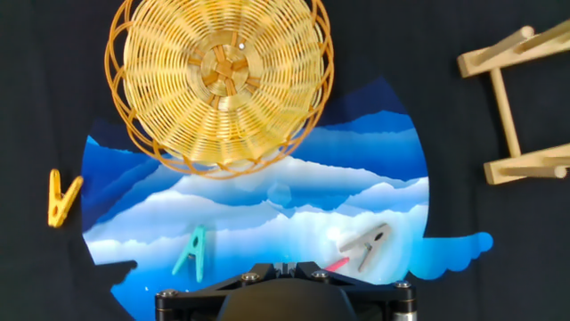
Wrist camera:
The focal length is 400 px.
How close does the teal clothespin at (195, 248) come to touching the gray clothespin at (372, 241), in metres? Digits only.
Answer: 0.14
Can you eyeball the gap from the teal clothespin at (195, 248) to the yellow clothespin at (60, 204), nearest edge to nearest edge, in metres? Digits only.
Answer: 0.12
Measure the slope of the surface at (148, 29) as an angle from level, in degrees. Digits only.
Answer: 30
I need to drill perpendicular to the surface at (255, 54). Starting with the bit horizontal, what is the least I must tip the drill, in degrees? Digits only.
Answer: 89
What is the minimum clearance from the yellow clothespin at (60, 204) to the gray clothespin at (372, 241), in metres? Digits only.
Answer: 0.28
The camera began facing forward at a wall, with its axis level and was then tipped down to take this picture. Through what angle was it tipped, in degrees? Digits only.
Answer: 88
